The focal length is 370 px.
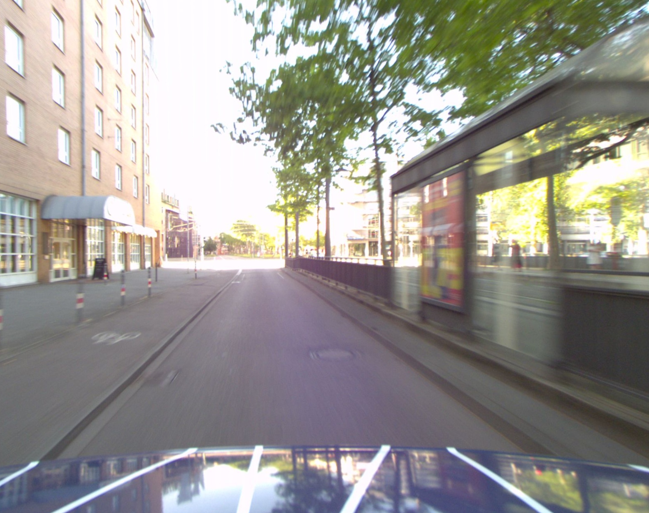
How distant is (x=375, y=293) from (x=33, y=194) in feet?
49.3

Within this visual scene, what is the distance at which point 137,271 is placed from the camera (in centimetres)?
2607

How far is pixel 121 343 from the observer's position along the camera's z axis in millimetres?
6310

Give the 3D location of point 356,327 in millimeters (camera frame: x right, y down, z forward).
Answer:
(548, 1434, 7716)

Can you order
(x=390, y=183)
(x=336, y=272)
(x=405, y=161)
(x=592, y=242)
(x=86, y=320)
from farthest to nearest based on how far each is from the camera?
(x=592, y=242)
(x=336, y=272)
(x=405, y=161)
(x=86, y=320)
(x=390, y=183)

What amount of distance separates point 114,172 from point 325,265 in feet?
57.4

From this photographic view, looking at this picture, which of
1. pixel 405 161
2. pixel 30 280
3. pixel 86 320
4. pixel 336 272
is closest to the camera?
pixel 86 320

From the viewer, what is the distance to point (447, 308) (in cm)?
531

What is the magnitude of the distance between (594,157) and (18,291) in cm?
1714

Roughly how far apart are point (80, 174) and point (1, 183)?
21.2ft

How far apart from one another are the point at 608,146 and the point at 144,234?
98.4 ft

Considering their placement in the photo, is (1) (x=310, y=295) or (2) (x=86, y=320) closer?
(2) (x=86, y=320)

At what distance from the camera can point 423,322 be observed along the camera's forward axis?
603cm

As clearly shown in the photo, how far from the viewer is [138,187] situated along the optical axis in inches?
1130

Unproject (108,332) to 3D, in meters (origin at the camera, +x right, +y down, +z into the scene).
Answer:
(-4.52, 1.59, 7.11)

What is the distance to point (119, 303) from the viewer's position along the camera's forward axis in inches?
434

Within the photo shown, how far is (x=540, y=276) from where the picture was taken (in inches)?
718

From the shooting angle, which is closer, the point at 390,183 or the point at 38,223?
the point at 390,183

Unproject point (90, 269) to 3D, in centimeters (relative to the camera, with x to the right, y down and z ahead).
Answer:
(-1390, 75, 2008)

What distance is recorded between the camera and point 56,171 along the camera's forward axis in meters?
15.9

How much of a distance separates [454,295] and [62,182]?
1898cm

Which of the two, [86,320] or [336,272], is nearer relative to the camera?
[86,320]

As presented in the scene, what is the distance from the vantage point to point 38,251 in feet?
47.9
